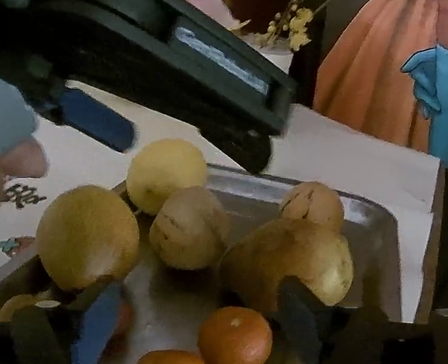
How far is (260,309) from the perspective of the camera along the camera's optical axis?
0.696 ft

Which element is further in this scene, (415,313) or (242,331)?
(415,313)

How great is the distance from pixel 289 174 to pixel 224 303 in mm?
208

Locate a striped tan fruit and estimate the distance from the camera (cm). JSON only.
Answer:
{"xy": [191, 227], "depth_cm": 23.7}

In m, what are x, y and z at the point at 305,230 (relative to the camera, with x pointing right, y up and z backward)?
(0.039, -0.023, -0.213)

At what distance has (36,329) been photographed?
7.9 cm

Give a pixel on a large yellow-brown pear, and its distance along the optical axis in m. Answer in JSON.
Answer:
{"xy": [88, 238], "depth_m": 0.211}

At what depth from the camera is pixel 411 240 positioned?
320 mm

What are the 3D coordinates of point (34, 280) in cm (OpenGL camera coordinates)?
(-10.2, -5.3, -22.5)

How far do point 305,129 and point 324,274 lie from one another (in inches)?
14.75

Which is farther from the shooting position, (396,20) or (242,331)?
(396,20)

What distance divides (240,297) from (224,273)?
0.02m

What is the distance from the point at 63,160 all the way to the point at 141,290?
0.19 m

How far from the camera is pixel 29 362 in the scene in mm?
68

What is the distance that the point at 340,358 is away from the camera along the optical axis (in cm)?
7.4

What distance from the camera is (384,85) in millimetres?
782

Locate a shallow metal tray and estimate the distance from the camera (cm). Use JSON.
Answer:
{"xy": [384, 238], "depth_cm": 30.0}

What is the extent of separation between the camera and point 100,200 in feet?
0.75

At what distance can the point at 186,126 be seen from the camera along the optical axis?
1.681 feet

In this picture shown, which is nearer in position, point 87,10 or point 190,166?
point 87,10
